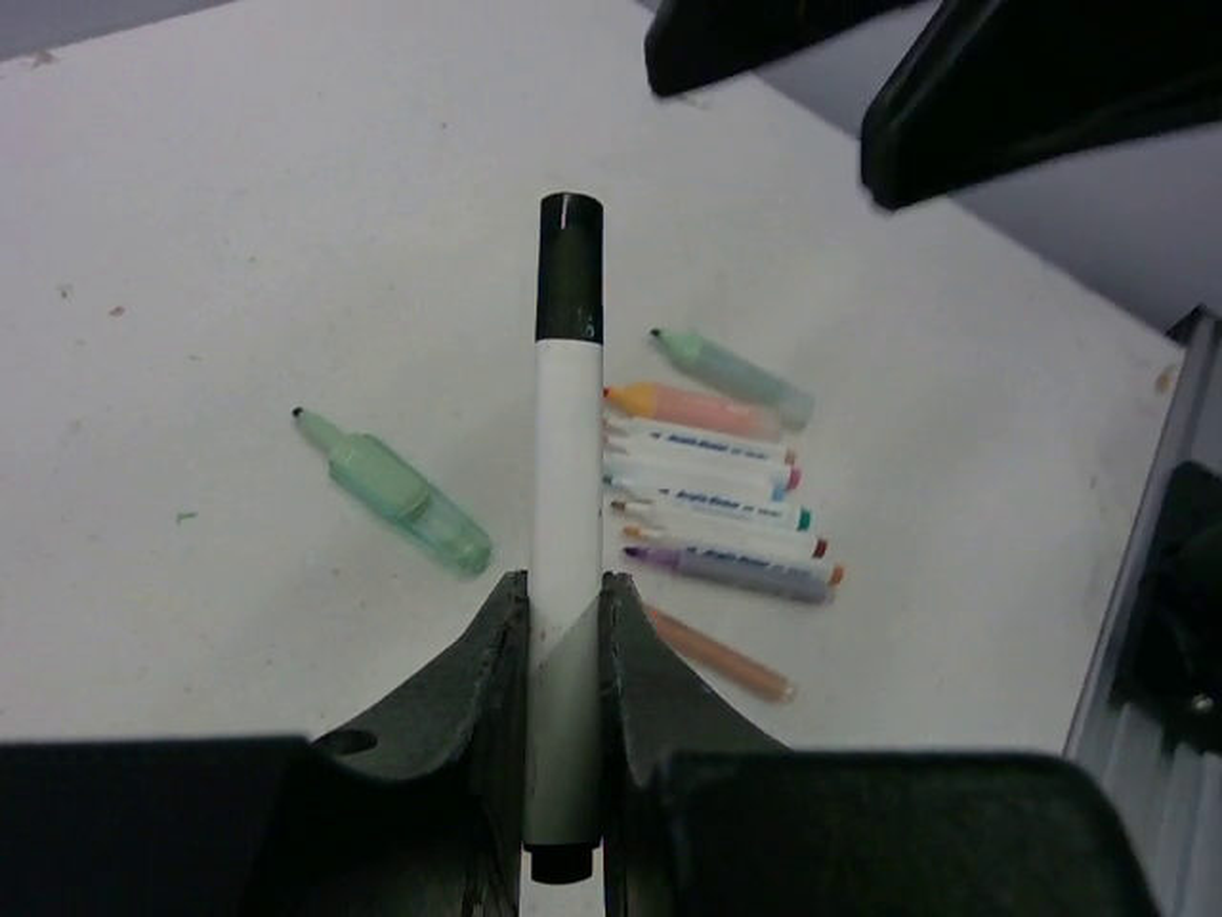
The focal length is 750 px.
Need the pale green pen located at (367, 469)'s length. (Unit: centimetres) 11.8
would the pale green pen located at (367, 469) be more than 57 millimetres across No.
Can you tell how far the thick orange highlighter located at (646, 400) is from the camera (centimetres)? 40.0
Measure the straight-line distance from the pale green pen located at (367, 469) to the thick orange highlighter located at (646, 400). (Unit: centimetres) 14.8
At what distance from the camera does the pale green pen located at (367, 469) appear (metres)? 0.337
